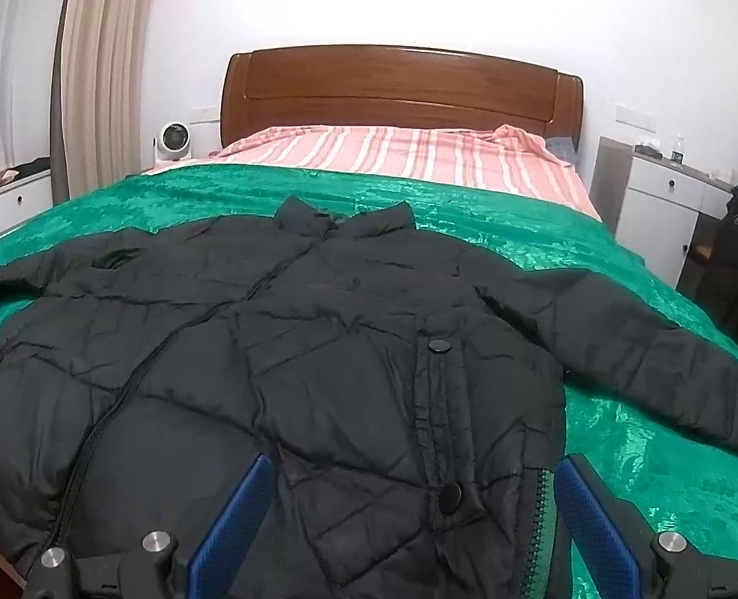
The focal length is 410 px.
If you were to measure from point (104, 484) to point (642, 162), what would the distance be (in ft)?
6.27

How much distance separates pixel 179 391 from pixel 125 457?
52mm

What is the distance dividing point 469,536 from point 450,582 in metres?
0.02

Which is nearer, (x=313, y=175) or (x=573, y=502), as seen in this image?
(x=573, y=502)

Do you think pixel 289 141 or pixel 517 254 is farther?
pixel 289 141

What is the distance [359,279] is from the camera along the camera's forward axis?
0.36 meters

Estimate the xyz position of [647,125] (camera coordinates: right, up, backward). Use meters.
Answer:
(1.424, 0.983, -1.613)

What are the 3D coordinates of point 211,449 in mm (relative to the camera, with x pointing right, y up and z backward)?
(-79, -71, -177)

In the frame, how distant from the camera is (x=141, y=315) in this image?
0.28 metres

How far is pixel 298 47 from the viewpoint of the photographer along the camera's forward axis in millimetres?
1768

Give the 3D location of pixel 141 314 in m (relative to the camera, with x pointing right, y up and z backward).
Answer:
(-0.183, -0.007, -0.286)

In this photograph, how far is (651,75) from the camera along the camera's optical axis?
1491 millimetres

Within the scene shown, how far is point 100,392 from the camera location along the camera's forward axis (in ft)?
0.66

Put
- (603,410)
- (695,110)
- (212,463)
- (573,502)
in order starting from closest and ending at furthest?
(573,502) < (212,463) < (603,410) < (695,110)

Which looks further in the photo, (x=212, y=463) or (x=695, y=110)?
(x=695, y=110)

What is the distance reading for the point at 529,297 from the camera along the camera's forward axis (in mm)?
355

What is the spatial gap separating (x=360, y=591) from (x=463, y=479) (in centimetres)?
7.5

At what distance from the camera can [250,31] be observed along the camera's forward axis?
180.8cm

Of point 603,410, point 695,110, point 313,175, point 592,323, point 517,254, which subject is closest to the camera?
point 603,410

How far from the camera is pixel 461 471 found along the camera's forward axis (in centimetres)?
18.5

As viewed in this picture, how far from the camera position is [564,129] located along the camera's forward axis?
66.19 inches

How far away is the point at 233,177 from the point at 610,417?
1.04 metres

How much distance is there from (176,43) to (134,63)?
29.2cm
